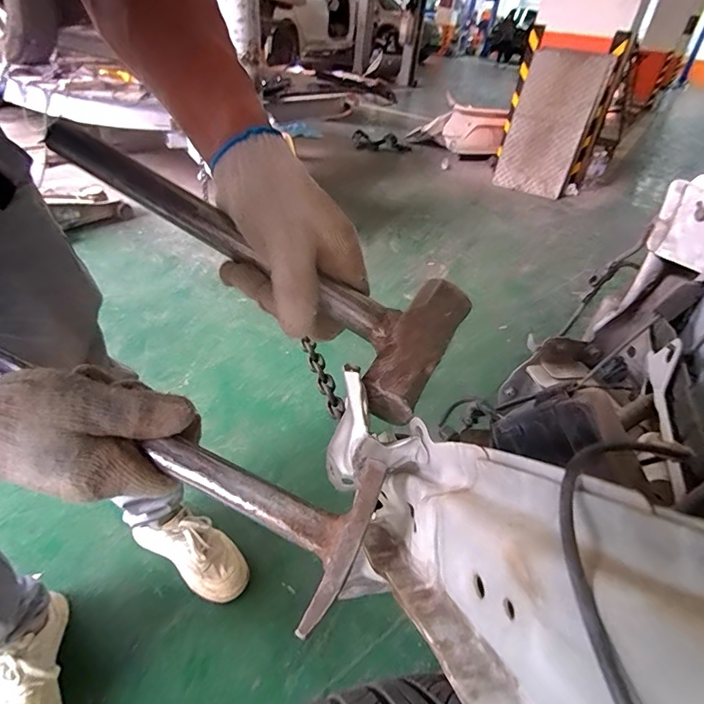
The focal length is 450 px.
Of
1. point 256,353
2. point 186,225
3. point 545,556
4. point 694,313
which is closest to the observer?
point 545,556

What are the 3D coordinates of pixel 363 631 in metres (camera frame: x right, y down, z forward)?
(0.022, 0.519, 0.835)

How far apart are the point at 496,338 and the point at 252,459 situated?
1081 mm

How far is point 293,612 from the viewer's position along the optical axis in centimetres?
83.0

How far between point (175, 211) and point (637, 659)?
33.1 cm

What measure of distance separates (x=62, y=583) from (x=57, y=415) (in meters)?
0.82

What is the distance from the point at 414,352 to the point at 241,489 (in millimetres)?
135

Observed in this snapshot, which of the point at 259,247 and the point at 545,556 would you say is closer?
the point at 545,556

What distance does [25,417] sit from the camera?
0.800 feet

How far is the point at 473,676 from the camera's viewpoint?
0.17 meters

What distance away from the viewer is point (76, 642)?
2.588 feet

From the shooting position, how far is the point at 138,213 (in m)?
2.18

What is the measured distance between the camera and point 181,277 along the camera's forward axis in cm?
182.6

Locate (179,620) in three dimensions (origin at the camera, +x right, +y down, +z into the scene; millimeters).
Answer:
(-314, 489, 819)

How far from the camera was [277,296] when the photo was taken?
0.962 feet

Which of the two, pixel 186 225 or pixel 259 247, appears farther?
pixel 186 225

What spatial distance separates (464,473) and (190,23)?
346 mm

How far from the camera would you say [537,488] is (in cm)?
18.7

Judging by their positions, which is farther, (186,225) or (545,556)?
(186,225)

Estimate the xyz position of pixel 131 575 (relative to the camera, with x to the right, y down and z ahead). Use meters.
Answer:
(-0.425, 0.431, 0.867)

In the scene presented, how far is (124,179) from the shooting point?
1.026 ft

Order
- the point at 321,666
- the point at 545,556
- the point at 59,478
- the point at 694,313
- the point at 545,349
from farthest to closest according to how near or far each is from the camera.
the point at 321,666
the point at 545,349
the point at 694,313
the point at 59,478
the point at 545,556

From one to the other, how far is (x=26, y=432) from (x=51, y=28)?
2.71 m
